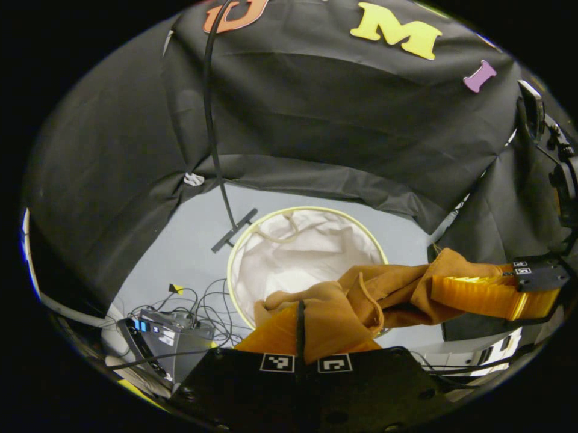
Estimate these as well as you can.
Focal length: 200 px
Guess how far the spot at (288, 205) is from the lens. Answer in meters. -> 1.175 m
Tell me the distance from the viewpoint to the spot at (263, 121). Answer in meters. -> 0.793 m
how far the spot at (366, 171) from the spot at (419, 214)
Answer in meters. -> 0.512 m
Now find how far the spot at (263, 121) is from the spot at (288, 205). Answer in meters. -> 0.581 m
